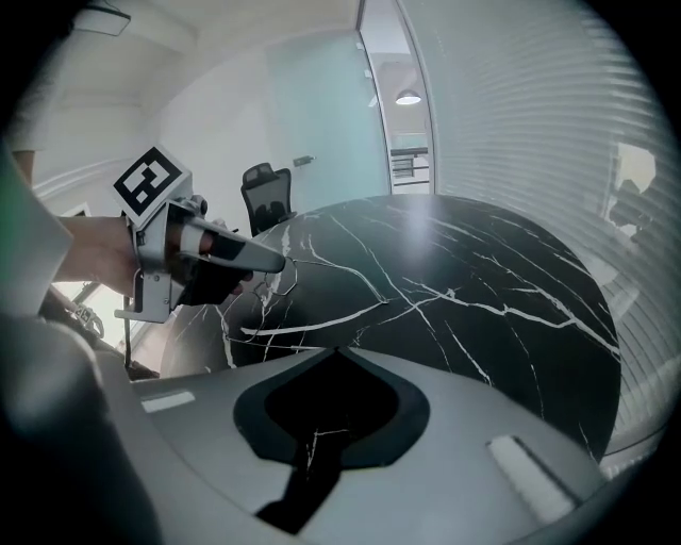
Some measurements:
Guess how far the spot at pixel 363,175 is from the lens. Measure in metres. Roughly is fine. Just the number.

1.47

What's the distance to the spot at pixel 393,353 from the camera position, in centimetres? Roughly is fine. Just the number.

12

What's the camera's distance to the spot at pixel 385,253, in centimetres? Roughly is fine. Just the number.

24

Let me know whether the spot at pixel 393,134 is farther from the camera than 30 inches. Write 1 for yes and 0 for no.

1

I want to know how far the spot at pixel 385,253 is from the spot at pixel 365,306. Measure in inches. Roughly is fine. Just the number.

4

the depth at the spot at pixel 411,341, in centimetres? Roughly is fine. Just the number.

12

